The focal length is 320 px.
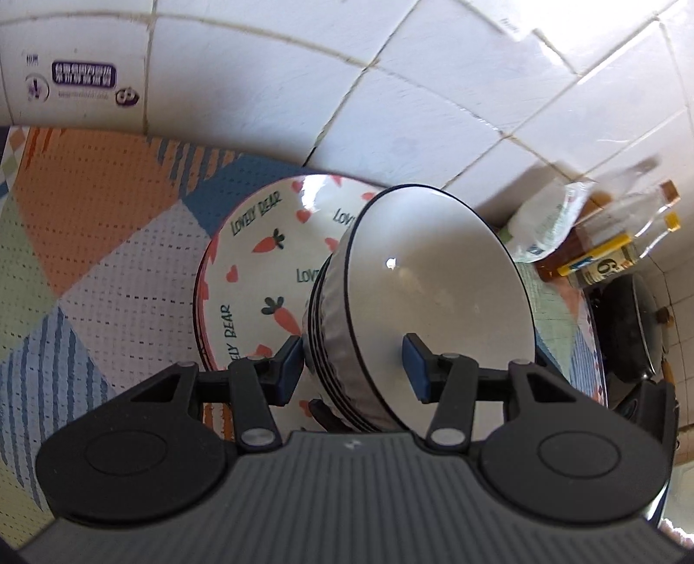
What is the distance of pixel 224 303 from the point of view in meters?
0.18

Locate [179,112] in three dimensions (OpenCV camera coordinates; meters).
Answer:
(-0.133, -0.122, 0.206)

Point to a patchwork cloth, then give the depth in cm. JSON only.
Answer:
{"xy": [87, 242], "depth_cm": 17.5}

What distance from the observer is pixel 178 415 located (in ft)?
0.21

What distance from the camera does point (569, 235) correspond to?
1.288ft

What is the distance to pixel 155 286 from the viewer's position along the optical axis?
193mm

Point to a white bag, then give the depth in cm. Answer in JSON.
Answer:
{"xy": [546, 221], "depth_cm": 32.5}

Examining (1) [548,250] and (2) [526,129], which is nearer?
(2) [526,129]

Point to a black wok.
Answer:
[628,321]

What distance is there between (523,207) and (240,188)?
31.8cm

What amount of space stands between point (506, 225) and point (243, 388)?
0.39m

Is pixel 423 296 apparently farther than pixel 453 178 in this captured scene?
No

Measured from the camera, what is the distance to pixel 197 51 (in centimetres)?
16.1

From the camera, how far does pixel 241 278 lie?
0.648 ft

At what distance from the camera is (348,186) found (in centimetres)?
24.5

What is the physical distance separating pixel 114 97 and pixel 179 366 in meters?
0.22

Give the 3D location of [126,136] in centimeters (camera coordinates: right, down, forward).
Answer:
(-18.2, -10.7, 20.1)

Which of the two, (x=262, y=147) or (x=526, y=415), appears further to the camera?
(x=262, y=147)

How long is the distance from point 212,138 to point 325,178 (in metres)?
0.10

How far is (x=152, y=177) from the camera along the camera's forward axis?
0.21 m
